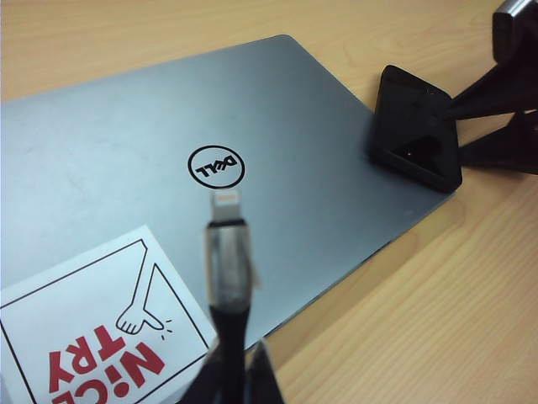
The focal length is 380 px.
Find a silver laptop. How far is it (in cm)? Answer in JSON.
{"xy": [113, 155], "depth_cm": 25.5}
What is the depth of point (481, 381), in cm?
24.3
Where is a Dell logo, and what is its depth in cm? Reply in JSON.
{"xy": [215, 166], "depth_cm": 27.1}
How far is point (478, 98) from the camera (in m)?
0.298
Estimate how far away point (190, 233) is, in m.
0.235
